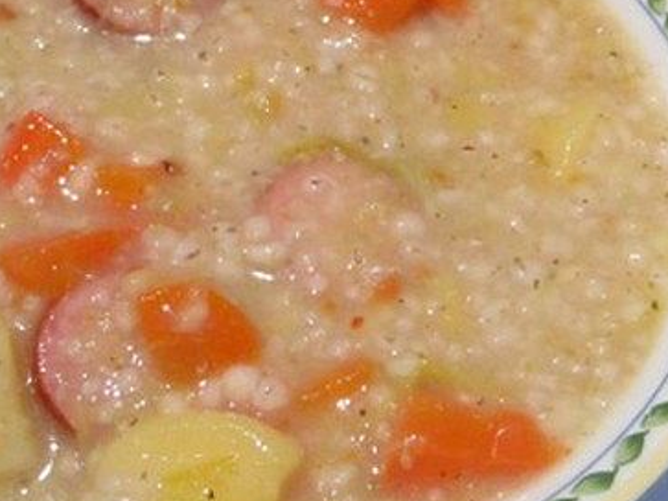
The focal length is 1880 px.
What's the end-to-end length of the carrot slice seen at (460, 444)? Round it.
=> about 3 cm
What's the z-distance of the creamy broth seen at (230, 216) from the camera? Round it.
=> about 33 cm
